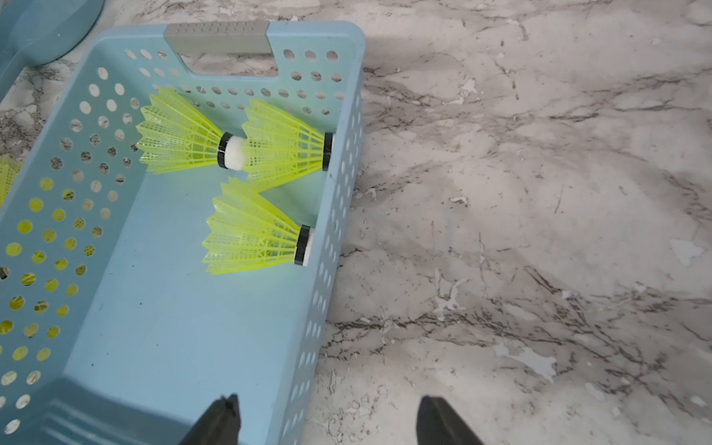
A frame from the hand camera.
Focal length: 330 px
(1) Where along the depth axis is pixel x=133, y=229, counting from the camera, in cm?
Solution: 25.5 centimetres or so.
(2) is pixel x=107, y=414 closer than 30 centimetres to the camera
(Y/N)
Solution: Y
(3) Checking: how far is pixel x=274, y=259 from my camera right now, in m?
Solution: Close to 0.207 metres.
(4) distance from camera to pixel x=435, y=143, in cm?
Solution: Its depth is about 25.7 centimetres.
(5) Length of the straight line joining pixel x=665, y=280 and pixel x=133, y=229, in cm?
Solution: Just about 36.8 centimetres.
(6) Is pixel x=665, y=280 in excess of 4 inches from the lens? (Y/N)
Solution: Y
